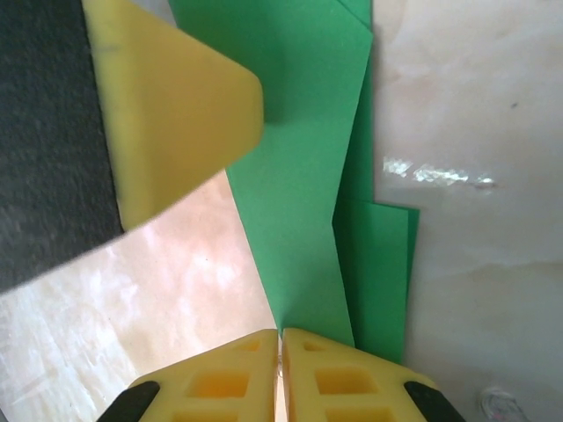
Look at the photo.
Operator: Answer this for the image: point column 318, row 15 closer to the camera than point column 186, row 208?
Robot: Yep
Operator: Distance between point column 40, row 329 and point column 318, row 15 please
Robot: Approximately 24.2 centimeters.
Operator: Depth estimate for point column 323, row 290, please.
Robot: 8.4 centimeters or so.
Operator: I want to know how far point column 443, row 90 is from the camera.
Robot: Roughly 6.6 centimeters.
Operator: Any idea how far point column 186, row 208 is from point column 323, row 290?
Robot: About 5.6 centimeters.
